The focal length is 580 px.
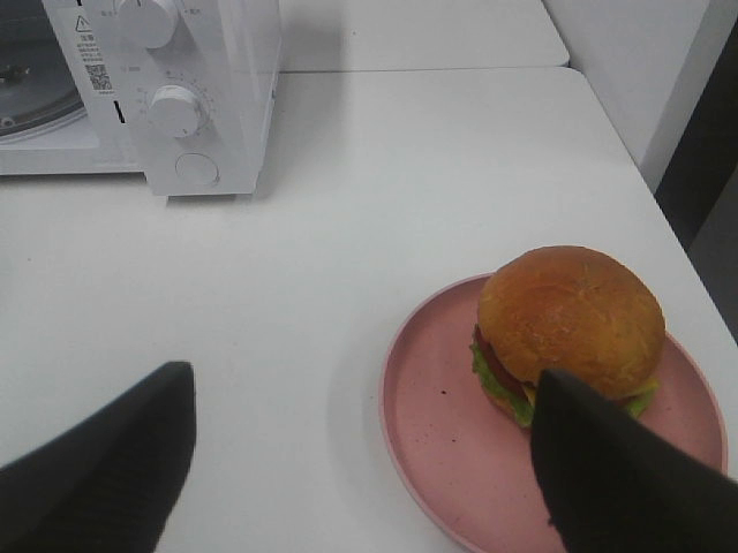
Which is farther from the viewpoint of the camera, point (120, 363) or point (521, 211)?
point (521, 211)

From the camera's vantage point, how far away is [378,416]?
0.374 metres

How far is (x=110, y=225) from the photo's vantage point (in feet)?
1.663

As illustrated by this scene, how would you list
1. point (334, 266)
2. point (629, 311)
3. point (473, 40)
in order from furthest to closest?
1. point (473, 40)
2. point (334, 266)
3. point (629, 311)

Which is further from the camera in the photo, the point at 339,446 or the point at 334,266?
the point at 334,266

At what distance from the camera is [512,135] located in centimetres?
58.8

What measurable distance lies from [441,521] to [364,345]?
0.136m

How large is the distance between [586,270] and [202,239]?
31.6 centimetres

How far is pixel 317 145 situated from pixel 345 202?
0.092m

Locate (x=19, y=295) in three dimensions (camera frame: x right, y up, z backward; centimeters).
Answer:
(-27.2, -3.1, -45.3)

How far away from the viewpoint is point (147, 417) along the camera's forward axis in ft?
0.313

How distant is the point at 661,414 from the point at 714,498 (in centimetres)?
33.1

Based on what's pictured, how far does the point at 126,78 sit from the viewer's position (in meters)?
0.422

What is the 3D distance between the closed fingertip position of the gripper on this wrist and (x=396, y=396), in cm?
26.4

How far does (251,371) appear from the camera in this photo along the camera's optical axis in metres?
0.399

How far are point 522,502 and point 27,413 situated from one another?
1.044ft

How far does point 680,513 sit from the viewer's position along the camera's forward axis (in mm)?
70

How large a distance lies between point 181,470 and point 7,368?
0.385m

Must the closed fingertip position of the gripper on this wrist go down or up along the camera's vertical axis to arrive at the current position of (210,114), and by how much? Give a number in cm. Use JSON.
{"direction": "up", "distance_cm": 14.1}

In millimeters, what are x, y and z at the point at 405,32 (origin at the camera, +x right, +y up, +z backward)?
(46, 287, -745)

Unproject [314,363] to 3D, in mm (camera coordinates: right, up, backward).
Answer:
(-39, -76, -403)

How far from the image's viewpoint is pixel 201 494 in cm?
10.4

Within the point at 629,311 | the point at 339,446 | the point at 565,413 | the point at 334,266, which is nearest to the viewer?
the point at 565,413

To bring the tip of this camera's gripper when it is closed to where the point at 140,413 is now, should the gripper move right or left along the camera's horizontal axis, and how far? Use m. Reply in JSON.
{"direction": "left", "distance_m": 0.038}

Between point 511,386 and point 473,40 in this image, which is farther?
point 473,40

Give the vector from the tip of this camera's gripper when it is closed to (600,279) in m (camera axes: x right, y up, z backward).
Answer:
(0.123, 0.019, -0.189)

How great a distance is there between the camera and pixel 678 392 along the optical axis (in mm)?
367
